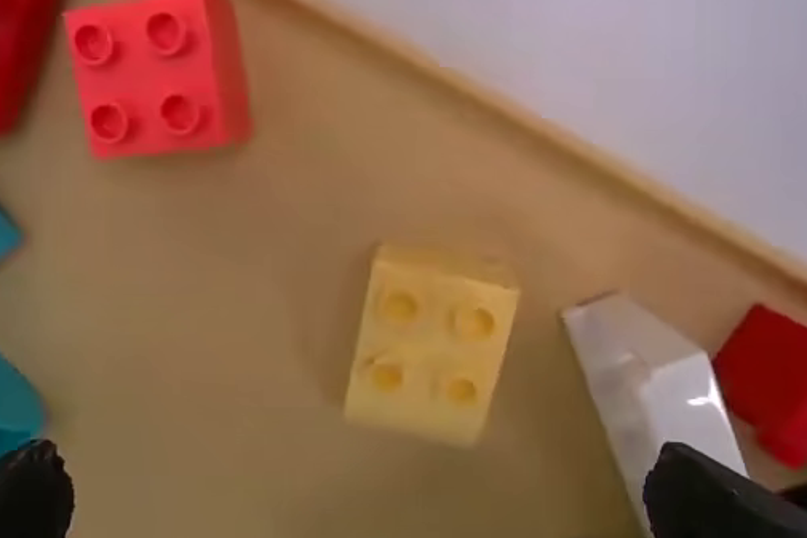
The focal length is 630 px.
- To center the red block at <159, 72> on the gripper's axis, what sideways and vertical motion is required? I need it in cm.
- 4.1 centimeters left, 4.9 centimeters up.
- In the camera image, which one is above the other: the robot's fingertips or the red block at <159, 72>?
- The red block at <159, 72>.
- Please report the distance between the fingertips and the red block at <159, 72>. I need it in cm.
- ~9.1 centimeters.
